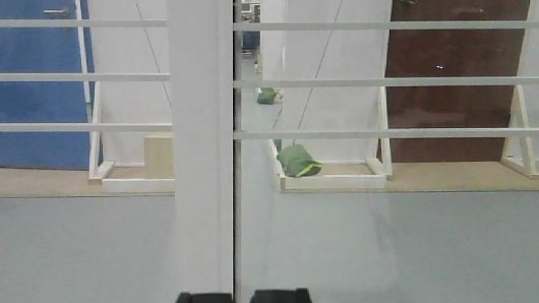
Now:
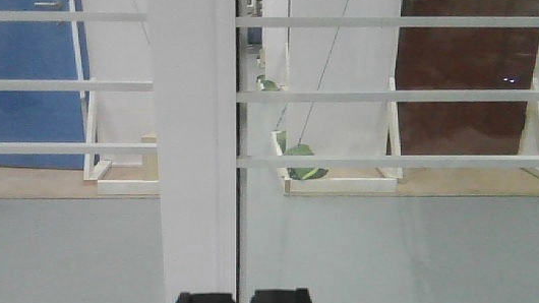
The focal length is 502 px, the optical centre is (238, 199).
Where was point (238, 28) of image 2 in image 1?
[234, 32]
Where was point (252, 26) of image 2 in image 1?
[250, 33]
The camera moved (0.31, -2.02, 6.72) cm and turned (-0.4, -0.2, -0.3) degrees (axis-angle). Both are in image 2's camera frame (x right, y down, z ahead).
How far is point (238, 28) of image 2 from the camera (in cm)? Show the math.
In image 1: (234, 32)
Lens distortion: small
Corrected for the turn = (234, 32) rotated by (0.4, 0.2, 0.3) degrees = (237, 28)
Disparity in x = 237 − 238 = -1 px, too small to triangulate
Estimated depth ≈ 47.6 cm
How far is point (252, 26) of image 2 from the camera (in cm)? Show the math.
In image 1: (250, 33)
Lens distortion: small
Corrected for the turn = (250, 33) rotated by (0.4, 0.2, 0.3) degrees = (253, 29)
Disparity in y = 29 − 26 = 3 px, too small to triangulate
Estimated depth ≈ 48.0 cm
